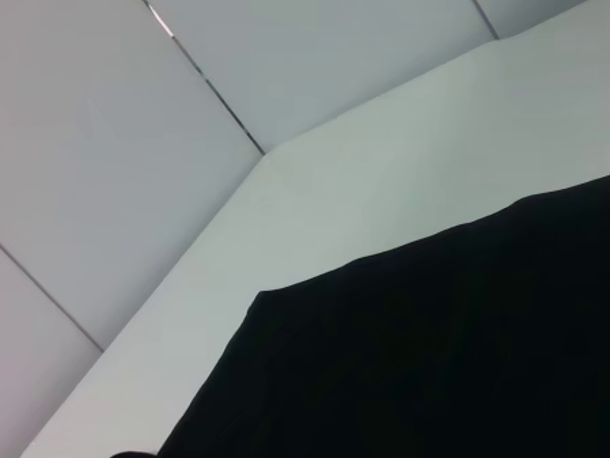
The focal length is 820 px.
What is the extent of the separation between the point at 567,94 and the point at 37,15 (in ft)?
2.073

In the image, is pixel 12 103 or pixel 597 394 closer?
pixel 597 394

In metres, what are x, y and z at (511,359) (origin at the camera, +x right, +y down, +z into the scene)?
(0.117, 0.074, 0.463)

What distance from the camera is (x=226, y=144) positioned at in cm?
115.8

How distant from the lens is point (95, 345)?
972 millimetres

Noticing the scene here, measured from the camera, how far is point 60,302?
953mm

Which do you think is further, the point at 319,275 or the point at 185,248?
the point at 185,248

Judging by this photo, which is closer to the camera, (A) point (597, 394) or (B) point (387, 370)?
(A) point (597, 394)

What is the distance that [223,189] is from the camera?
114.2 centimetres

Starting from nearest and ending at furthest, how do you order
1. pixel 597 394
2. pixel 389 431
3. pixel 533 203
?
pixel 597 394
pixel 389 431
pixel 533 203

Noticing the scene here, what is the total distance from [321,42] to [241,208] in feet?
0.779

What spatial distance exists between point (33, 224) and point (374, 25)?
0.466 meters

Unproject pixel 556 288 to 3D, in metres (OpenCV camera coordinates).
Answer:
(0.150, 0.036, 0.487)

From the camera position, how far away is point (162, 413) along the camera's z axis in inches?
28.10

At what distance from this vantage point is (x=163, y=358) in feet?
2.675

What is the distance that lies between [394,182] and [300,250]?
114 millimetres

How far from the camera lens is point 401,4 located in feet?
3.217

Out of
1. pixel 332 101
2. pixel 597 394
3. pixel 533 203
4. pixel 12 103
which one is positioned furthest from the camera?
pixel 332 101

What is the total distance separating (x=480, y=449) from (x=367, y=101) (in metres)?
0.726

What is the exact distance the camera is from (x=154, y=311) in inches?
37.33

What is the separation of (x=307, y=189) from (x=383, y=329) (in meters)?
0.396

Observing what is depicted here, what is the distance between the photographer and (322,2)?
1017 mm

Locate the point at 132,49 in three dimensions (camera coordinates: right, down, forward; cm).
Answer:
(-22.3, -23.3, 108.0)
